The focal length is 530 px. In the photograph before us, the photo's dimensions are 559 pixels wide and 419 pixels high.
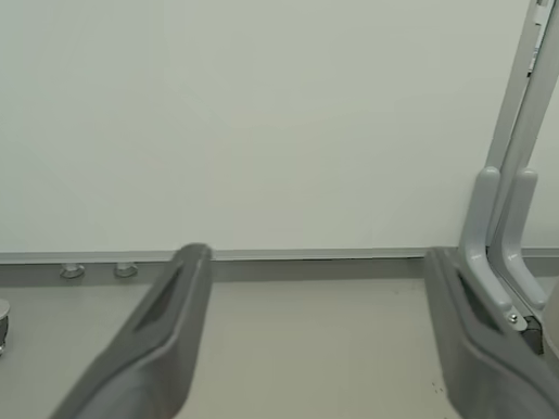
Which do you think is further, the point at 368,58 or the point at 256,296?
the point at 256,296

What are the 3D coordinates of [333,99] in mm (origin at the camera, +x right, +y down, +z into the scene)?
(80, -157, 764)

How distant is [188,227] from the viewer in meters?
0.83

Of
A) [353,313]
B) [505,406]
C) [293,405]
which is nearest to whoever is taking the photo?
[505,406]

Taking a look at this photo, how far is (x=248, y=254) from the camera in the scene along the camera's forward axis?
0.87m

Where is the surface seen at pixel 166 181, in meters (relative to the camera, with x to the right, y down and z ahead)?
(-0.163, -0.040, 0.791)

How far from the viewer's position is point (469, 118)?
807 millimetres

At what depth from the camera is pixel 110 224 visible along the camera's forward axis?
0.81 m

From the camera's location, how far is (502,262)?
0.89 meters

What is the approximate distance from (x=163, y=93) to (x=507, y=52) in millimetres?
493

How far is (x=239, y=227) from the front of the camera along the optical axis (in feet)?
2.77

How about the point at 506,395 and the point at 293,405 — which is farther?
the point at 293,405

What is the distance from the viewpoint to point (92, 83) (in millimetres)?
710

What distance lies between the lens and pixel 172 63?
71.1 cm

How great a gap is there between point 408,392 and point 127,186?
49.7cm

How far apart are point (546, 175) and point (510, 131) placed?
0.11 m

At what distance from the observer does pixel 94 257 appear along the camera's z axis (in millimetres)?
836

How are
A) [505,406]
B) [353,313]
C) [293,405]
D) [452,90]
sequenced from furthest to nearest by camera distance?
[353,313] → [452,90] → [293,405] → [505,406]

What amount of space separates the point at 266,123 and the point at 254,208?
5.51 inches

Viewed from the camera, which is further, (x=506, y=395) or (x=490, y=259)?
(x=490, y=259)

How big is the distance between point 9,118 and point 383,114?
515 mm

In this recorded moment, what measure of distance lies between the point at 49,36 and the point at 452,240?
2.234 feet

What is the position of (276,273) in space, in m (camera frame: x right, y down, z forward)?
(-0.003, 0.112, 0.940)
